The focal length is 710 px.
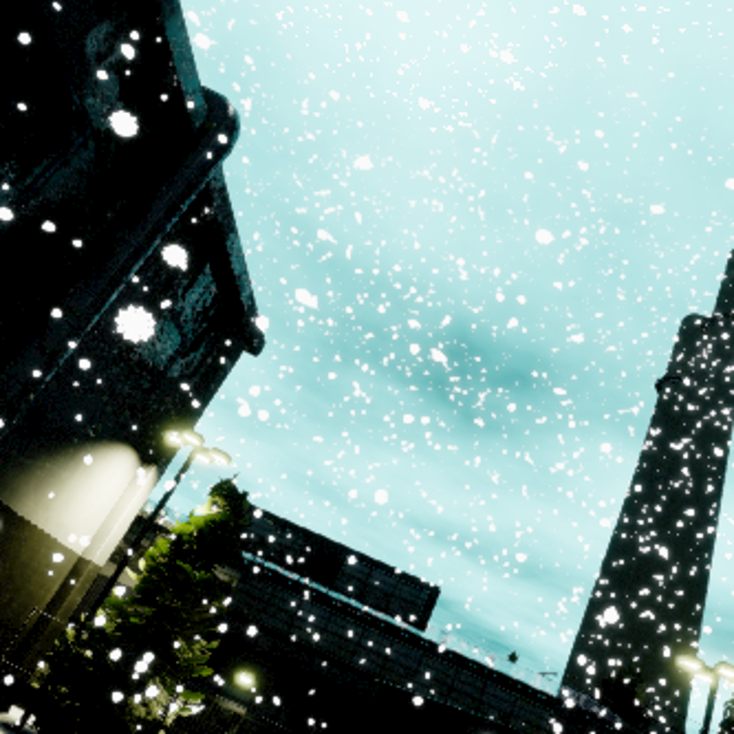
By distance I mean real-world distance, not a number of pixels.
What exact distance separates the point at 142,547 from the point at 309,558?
6988 millimetres

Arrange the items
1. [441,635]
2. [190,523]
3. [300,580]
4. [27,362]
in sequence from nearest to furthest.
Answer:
1. [27,362]
2. [190,523]
3. [300,580]
4. [441,635]

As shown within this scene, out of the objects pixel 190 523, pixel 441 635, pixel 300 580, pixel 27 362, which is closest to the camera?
pixel 27 362

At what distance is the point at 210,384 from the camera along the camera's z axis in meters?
28.7

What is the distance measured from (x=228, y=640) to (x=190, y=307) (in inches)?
496

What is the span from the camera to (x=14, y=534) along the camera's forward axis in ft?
70.5

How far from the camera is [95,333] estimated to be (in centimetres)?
2126

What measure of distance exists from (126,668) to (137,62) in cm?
1746

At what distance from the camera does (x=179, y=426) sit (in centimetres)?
2784

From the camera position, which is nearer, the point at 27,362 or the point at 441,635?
the point at 27,362

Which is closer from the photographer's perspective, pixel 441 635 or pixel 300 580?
pixel 300 580

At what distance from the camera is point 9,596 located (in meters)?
22.6

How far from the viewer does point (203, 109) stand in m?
19.9

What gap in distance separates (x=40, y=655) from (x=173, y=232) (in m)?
14.6

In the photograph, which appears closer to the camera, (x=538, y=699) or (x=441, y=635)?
(x=538, y=699)

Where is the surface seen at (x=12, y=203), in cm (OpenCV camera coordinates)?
(-764, -355, 1648)

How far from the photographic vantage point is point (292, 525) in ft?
107

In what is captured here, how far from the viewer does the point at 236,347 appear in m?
29.7

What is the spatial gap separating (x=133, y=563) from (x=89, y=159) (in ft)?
55.8

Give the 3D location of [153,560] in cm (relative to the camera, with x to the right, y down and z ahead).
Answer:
(-708, 660, 2484)

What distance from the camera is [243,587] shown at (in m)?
28.5

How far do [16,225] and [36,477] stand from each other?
794cm

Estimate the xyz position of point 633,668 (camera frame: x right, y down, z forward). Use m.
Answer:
(16.36, 18.49, 41.31)
